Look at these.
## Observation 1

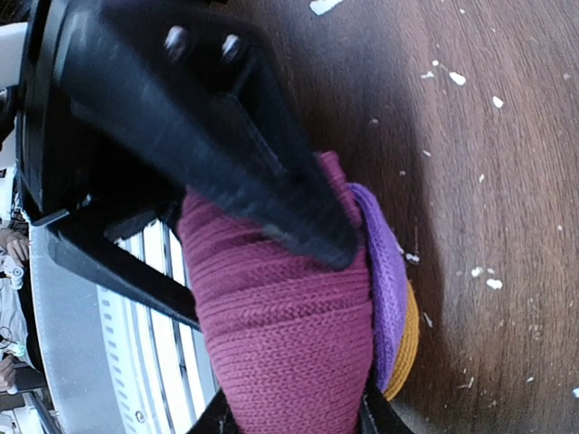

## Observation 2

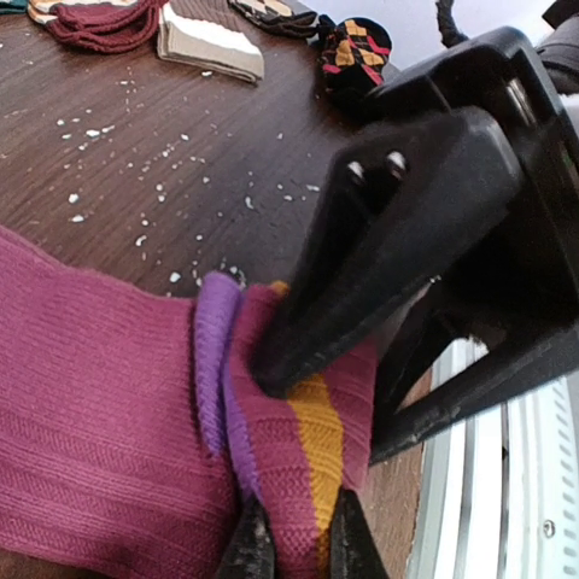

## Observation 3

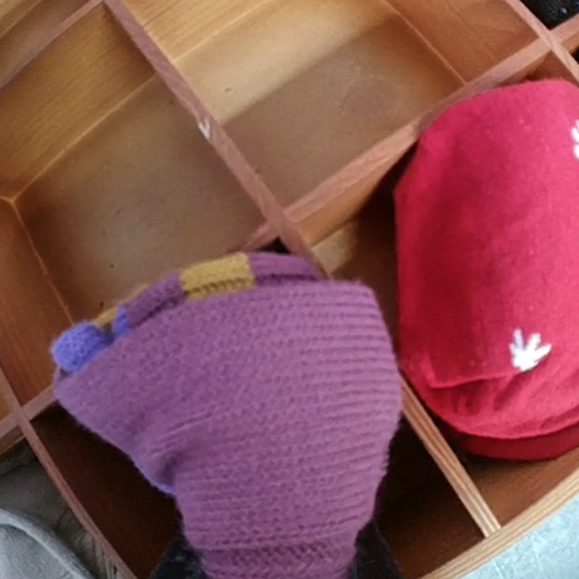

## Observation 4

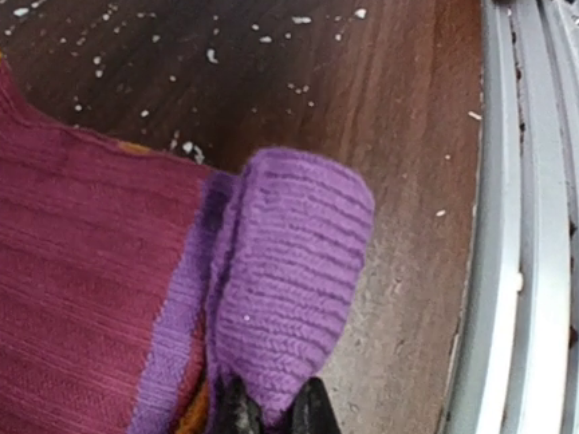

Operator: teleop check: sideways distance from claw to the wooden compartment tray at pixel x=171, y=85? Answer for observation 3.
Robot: Around 2.6 cm left.
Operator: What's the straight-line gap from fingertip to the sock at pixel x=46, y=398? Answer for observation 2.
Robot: It's 6.8 cm.
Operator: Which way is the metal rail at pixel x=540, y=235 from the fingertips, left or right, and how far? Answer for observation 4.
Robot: For the metal rail at pixel x=540, y=235: 10.6 cm right.
